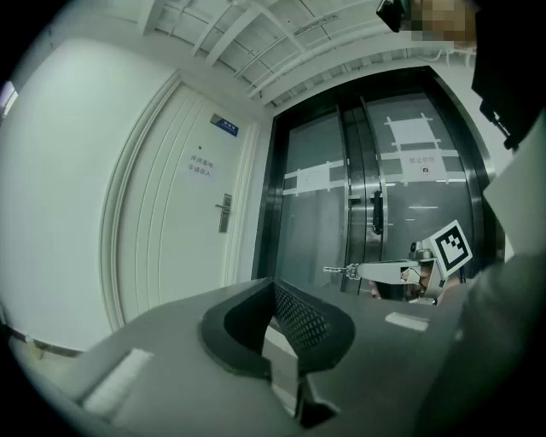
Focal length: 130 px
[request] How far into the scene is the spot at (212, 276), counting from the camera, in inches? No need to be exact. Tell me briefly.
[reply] Seen from the camera, the spot at (212, 276) lies at a depth of 38 inches.
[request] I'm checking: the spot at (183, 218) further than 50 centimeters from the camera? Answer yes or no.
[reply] Yes.
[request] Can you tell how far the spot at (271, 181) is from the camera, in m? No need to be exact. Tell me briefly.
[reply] From where the picture was taken, the spot at (271, 181) is about 1.36 meters away.
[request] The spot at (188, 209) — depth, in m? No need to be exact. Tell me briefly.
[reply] The camera is separated from the spot at (188, 209) by 0.86 meters.
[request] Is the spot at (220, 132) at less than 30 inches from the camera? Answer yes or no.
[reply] No.
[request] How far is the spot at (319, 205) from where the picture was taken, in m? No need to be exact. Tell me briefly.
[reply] The spot at (319, 205) lies at roughly 1.04 meters from the camera.
